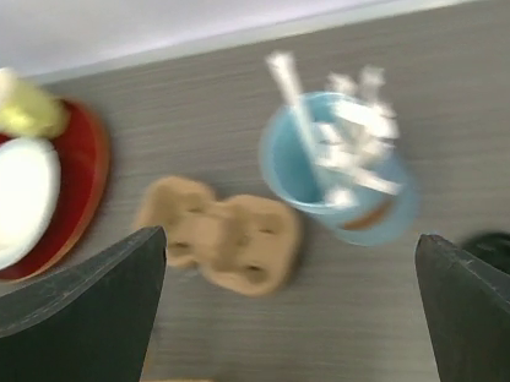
**Question:** Which direction and how far sideways to align the fingertips with the blue cup at (378, 218) (cm)?
**Answer:** 7.7 centimetres to the right

**Question:** Guess how far the blue cup at (378, 218) is from the lens. Use cm.
**Answer:** 45.0 centimetres

